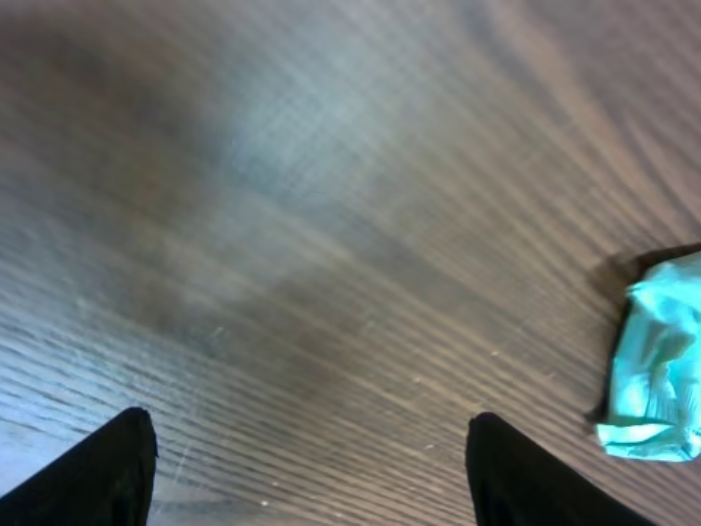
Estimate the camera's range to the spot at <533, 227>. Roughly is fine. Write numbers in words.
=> Fifteen centimetres
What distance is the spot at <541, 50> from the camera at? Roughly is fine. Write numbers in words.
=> Fourteen centimetres
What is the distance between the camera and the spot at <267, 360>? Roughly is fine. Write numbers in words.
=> Thirteen centimetres
